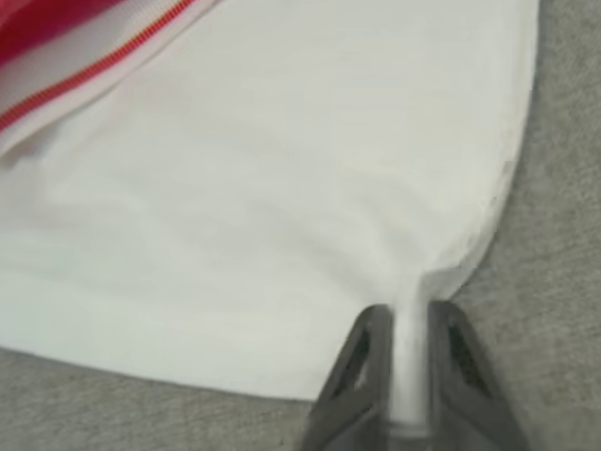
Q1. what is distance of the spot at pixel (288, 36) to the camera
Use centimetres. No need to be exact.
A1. 12 centimetres.

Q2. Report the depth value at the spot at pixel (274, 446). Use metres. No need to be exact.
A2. 0.10 metres, roughly.

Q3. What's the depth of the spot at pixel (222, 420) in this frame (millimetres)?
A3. Somewhere near 105 millimetres.

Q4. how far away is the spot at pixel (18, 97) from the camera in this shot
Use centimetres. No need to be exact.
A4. Somewhere near 14 centimetres.

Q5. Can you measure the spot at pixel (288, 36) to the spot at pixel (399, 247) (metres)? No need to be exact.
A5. Estimated: 0.05 metres.

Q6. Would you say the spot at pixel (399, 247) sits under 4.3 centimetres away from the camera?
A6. nope

